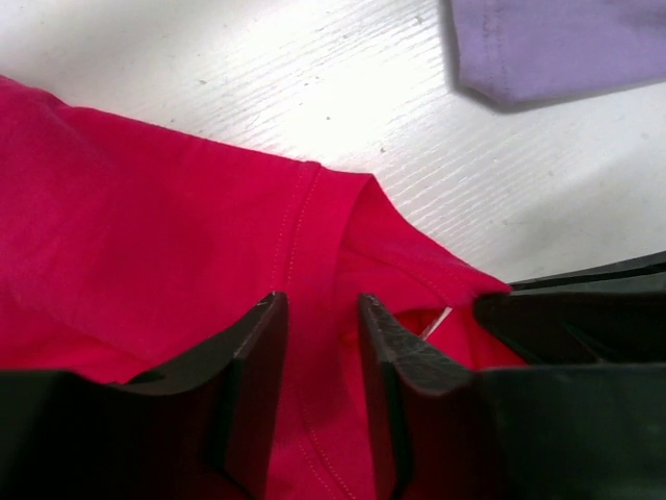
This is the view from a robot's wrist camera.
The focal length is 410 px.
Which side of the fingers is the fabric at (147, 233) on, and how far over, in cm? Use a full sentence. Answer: The off-center distance of the fabric at (147, 233) from the gripper centerline is 6.6 cm to the left.
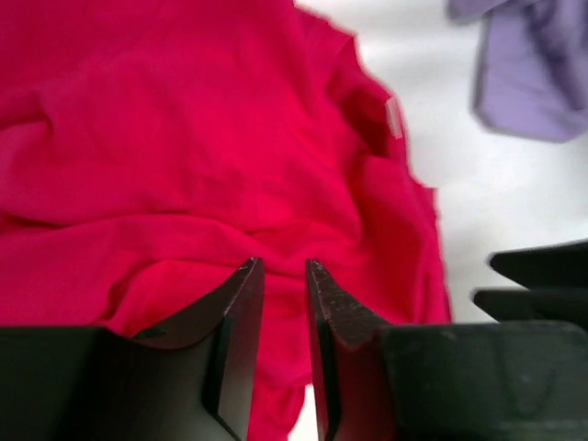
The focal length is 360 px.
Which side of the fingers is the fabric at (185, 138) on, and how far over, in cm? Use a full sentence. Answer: The off-center distance of the fabric at (185, 138) from the gripper centerline is 6.1 cm to the left.
